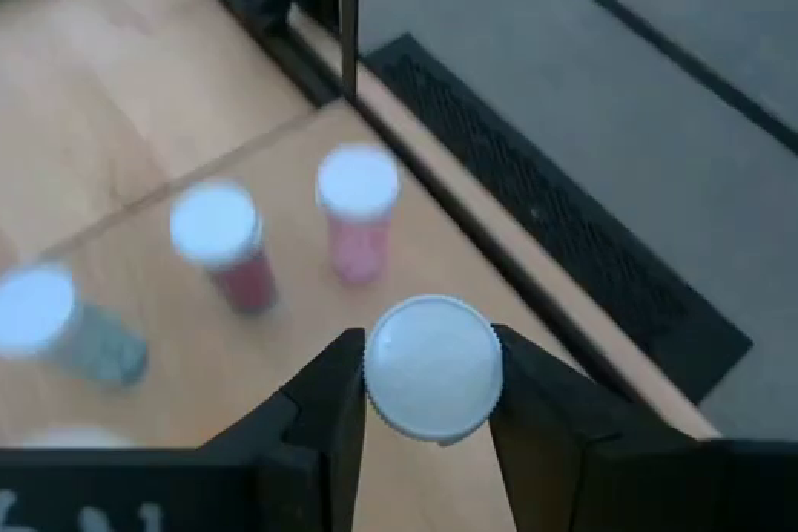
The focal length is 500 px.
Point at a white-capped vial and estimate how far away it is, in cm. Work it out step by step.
Pixel: (435, 368)
Endpoints: (418, 439), (449, 296)
Size in the image = √((449 - 418)² + (439 - 296)²) = 146 px
Real size ≈ 2.6 cm
Depth = focal length · real size / size in the image = 500 · 2.6 / 146 = 8.9 cm
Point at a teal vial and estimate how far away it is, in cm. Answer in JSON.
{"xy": [57, 330], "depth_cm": 13.3}
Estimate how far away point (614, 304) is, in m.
0.549
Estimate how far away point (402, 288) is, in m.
0.209
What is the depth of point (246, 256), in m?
0.155
